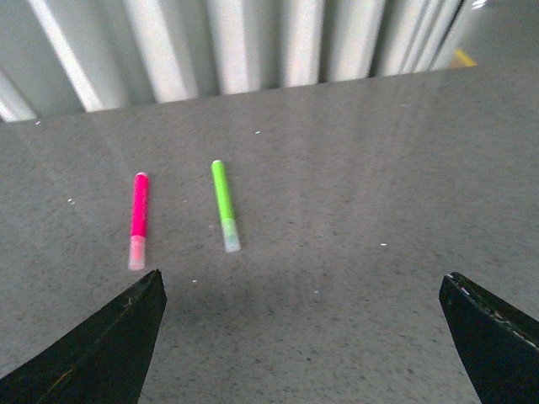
(1) To move the pink pen at pixel [137, 252] to the centre of the picture, should it be slid left or right?
[a] left
[b] right
Solution: b
(2) Is it wrong to say that the pink pen at pixel [137, 252] sits left of the lime green pen at pixel [231, 239] from the camera's point of view?
[a] no
[b] yes
Solution: a
